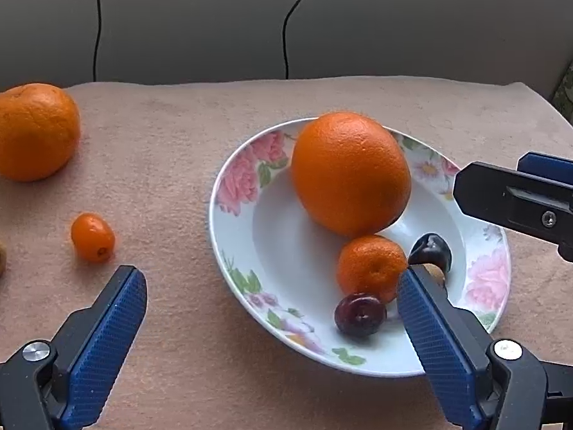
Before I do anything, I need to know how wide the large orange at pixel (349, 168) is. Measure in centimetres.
My estimate is 6.1 cm.
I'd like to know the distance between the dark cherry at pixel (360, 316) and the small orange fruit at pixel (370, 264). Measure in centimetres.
It comes to 2.8 cm.
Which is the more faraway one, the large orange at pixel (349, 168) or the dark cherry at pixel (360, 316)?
I'd go with the large orange.
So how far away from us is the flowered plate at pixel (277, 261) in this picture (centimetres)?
The flowered plate at pixel (277, 261) sits about 20.6 cm away.
